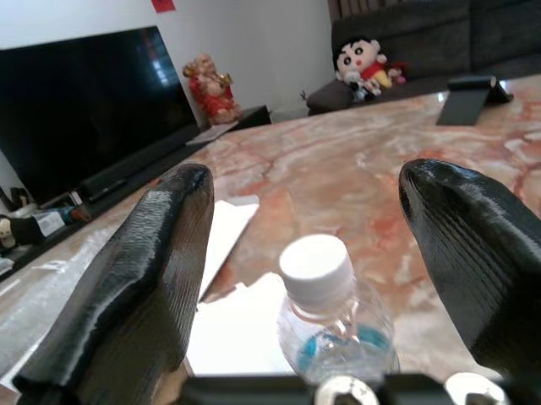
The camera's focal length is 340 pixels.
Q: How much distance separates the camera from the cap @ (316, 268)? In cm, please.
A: 13.3 centimetres
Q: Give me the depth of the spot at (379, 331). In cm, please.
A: 14.1 centimetres
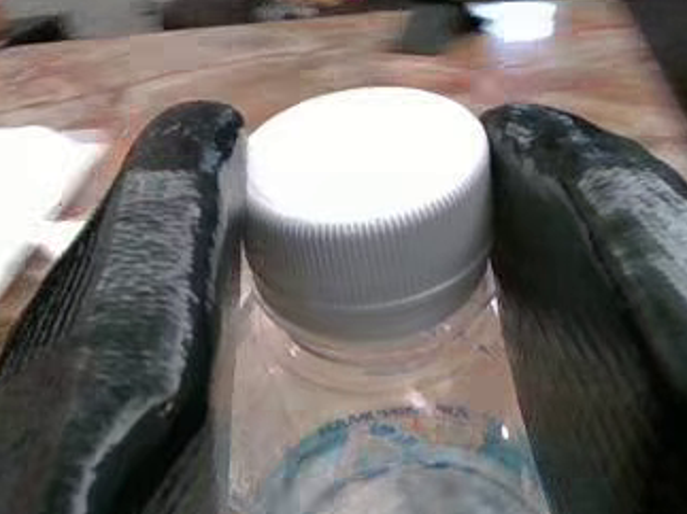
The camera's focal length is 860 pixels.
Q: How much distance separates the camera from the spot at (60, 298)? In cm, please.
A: 6.2 centimetres
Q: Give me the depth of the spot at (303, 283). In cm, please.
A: 8.9 centimetres
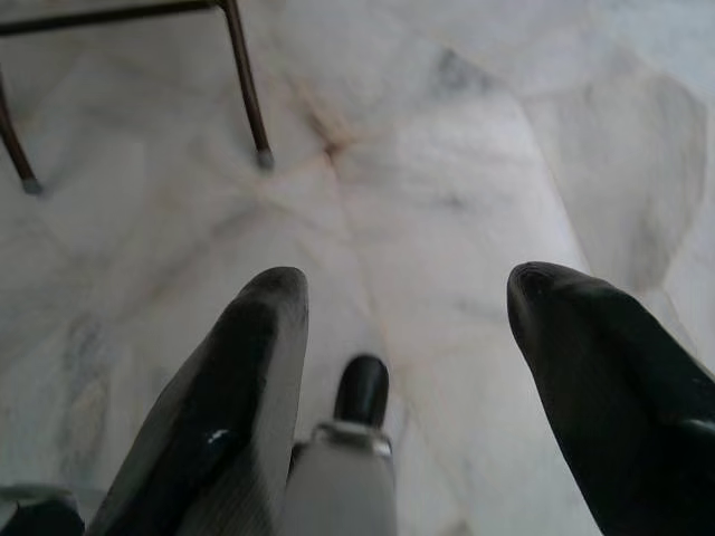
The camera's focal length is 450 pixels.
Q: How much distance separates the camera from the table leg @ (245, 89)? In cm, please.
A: 70.4 centimetres
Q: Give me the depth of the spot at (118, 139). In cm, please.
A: 83.2 centimetres
